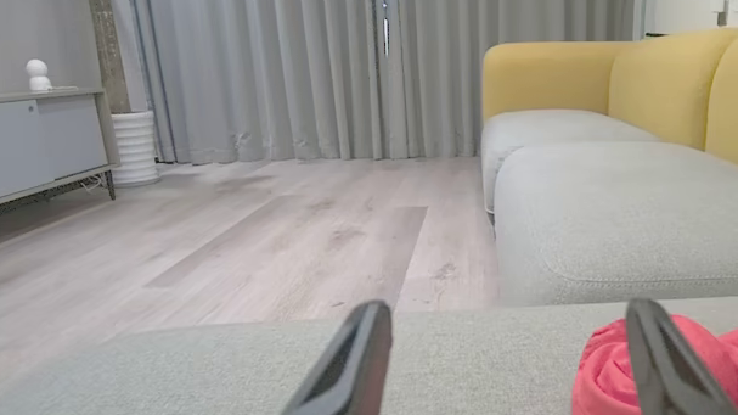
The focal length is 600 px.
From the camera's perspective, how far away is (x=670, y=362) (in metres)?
0.08

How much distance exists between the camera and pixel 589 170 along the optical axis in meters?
1.11

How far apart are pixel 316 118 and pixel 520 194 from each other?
2.90m

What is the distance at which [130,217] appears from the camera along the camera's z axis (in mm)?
2678

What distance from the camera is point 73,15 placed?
3.39m

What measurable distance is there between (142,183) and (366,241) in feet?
5.78

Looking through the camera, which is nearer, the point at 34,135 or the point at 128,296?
the point at 128,296

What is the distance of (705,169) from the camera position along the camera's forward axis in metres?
1.07

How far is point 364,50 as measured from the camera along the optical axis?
148.85 inches

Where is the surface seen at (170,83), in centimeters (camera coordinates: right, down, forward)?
(-116.2, -73.8, 402.1)

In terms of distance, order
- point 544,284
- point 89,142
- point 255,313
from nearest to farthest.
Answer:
point 544,284 → point 255,313 → point 89,142

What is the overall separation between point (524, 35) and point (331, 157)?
1.41 metres

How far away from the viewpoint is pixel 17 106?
8.104 feet

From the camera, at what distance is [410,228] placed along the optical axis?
7.179 feet

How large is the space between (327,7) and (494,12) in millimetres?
984

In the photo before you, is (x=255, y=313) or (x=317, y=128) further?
(x=317, y=128)

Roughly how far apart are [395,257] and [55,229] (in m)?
1.42

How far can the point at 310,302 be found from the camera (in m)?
1.57

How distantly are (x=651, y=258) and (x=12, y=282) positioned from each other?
1.85 metres

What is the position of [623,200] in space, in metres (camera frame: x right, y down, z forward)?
(0.386, -0.015, 0.861)

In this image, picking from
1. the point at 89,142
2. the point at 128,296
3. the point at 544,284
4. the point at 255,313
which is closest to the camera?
the point at 544,284

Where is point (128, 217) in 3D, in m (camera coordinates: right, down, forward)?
(-0.955, 0.050, 2.681)

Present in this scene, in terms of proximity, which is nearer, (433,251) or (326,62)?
(433,251)
